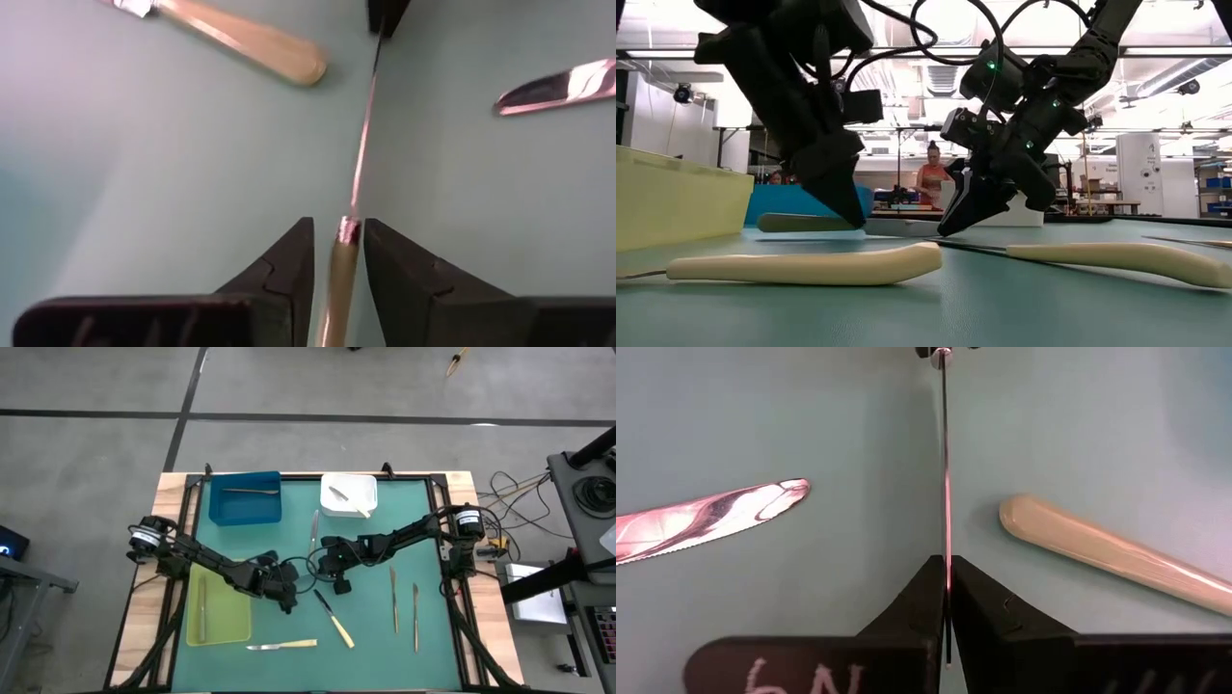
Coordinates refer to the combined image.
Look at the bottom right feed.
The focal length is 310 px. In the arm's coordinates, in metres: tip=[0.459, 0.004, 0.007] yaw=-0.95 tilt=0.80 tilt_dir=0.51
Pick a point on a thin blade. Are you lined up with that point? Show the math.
Thin blade: pixel (945, 461)
Spot straight below the gripper: (950, 573)
Gap right in the image ≈ -0.001 m
Gap up in the image ≈ 0.043 m
Image right, in the arm's axes = (cos(yaw), sin(yaw)) = (cos(-0.95), sin(-0.95)) = (0.582, -0.813)
Image up, in the arm's axes = (-sin(yaw), cos(yaw)) = (0.813, 0.582)
Move = gap right × image right + gap up × image up = -0.001 × (0.582, -0.813) + 0.043 × (0.813, 0.582) = (0.034, 0.026) m
New position = tip + move = (0.459, 0.004) + (0.034, 0.026) = (0.493, 0.030) m
Distance to move = √(0.034² + 0.026²) = 0.043 m
Lined up (within 0.02 m)? 0.043 ≥ 0.02, so no
